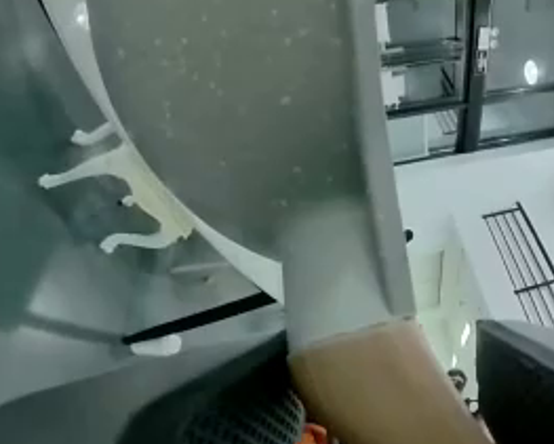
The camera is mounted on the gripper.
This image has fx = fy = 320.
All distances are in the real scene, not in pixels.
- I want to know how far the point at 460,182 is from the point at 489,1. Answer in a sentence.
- From the point at 460,182 to the point at 489,1 it is 2.43 m.
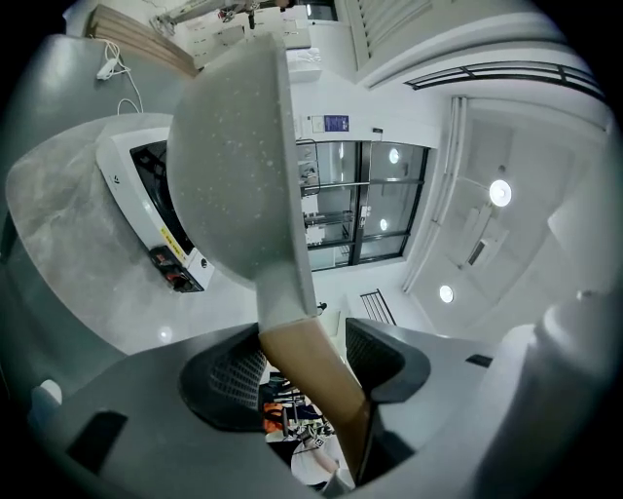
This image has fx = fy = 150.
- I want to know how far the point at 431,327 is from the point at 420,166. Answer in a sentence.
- From the point at 431,327 to the point at 420,166 it is 4.55 m.
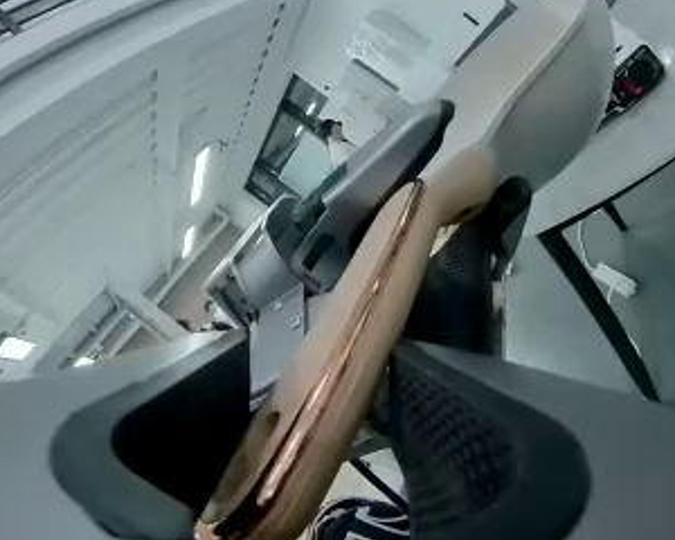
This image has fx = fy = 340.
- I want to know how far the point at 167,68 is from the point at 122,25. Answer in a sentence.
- From the point at 167,68 to the point at 122,25 it is 0.54 m.
